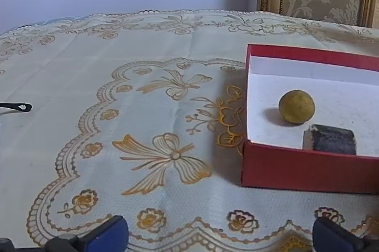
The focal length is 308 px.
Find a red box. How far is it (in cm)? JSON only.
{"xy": [353, 171], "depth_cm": 17.0}
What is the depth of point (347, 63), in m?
0.312
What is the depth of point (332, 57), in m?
0.311
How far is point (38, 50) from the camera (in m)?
0.410
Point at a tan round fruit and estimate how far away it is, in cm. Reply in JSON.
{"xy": [296, 106], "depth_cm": 23.4}
